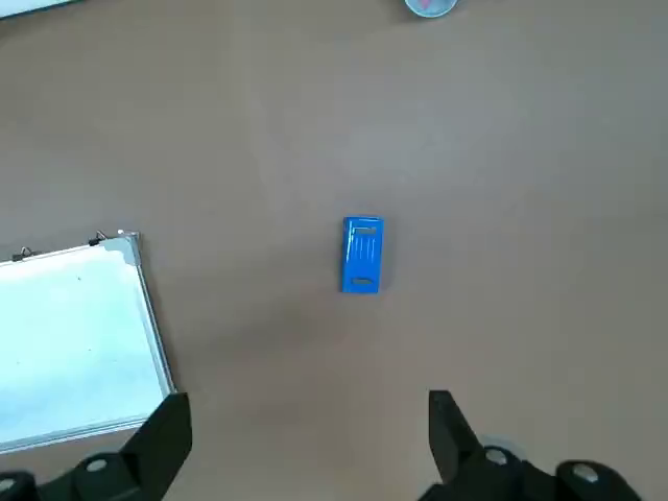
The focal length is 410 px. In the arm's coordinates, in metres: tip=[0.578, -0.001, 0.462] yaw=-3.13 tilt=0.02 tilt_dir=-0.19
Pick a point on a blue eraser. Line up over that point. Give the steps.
Blue eraser: at (362, 230)
Spot straight below the gripper: (335, 254)
Offset right in the image: about 0.038 m
Offset up in the image: about 0.039 m
Image right, in the arm's axes = (cos(yaw), sin(yaw)) = (cos(-3.13), sin(-3.13)) = (-1.000, -0.012)
Image up, in the arm's axes = (-sin(yaw), cos(yaw)) = (0.012, -1.000)
Move = offset right * image right + offset up * image up = 0.038 * (-1.000, -0.012) + 0.039 * (0.012, -1.000) = (-0.038, -0.039) m
Target = tip + move = (0.578, -0.001) + (-0.038, -0.039) = (0.540, -0.040) m
Length of the move = sqrt((-0.038)^2 + (-0.039)^2) = 0.054 m
Lined up before moving (within 0.02 m)? 0.054 >= 0.02, so no
